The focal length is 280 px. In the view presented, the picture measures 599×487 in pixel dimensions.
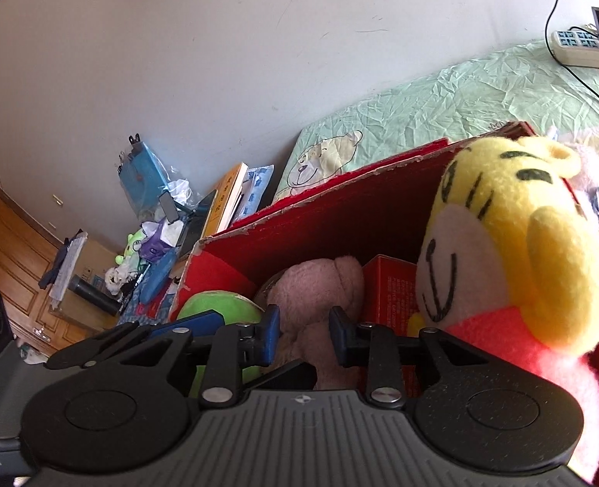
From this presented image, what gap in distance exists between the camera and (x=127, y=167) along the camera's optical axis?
809mm

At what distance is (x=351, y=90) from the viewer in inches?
20.73

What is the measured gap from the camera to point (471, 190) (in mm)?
96

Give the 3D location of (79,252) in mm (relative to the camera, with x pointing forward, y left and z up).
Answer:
(924, 897, -39)

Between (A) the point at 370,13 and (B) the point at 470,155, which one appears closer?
(B) the point at 470,155

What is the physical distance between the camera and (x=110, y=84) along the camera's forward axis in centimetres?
58.9

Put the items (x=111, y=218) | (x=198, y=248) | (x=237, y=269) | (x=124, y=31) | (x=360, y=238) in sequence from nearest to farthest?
(x=360, y=238), (x=198, y=248), (x=237, y=269), (x=124, y=31), (x=111, y=218)

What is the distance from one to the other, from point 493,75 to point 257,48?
0.450 metres

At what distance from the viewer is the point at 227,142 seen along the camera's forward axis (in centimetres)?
71.0

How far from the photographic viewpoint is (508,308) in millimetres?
77

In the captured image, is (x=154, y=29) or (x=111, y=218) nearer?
(x=154, y=29)

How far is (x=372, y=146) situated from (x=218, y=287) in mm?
307

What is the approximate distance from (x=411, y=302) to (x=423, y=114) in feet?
1.126

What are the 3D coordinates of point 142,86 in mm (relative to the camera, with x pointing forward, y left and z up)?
(591, 412, 408)

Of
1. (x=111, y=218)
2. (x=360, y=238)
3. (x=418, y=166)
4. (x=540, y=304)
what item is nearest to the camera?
(x=540, y=304)

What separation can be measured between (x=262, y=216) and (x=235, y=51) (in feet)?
1.562

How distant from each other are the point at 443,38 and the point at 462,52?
4.5 cm

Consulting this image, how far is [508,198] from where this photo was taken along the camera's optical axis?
78mm

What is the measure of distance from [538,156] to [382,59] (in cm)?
48.9

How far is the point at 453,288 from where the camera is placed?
107 millimetres

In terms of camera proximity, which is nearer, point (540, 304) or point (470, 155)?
point (540, 304)

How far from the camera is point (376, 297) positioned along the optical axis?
0.174m

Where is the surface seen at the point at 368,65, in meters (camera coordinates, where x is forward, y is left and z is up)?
(0.473, -0.132, 0.346)
